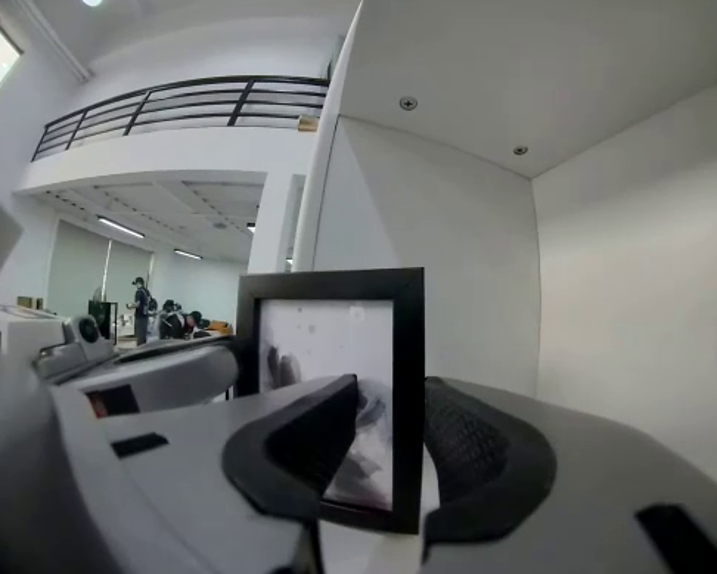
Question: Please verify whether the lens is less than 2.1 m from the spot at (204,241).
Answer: Nope.

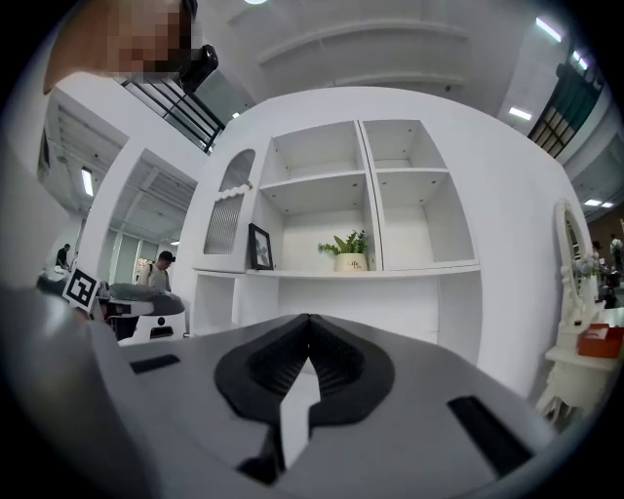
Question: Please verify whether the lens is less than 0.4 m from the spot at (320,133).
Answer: Nope.

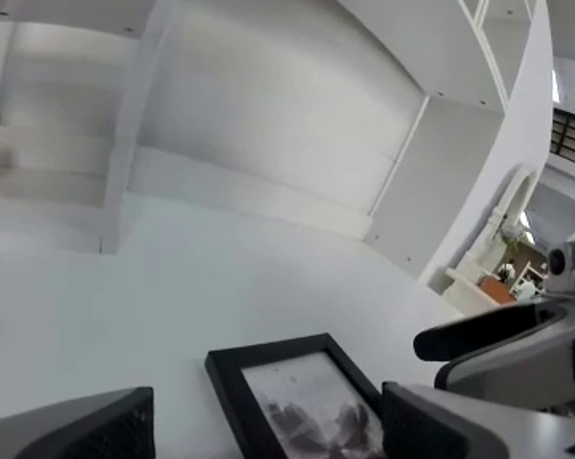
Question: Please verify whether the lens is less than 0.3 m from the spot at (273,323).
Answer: Yep.

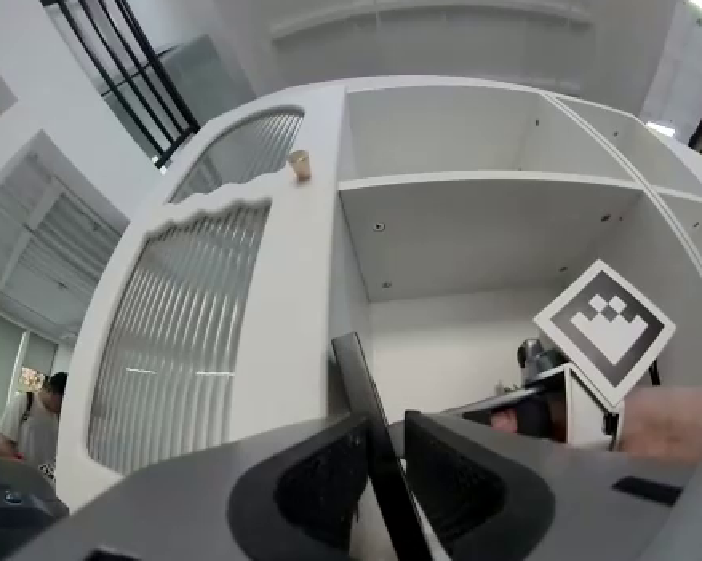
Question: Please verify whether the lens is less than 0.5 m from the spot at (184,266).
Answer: Yep.

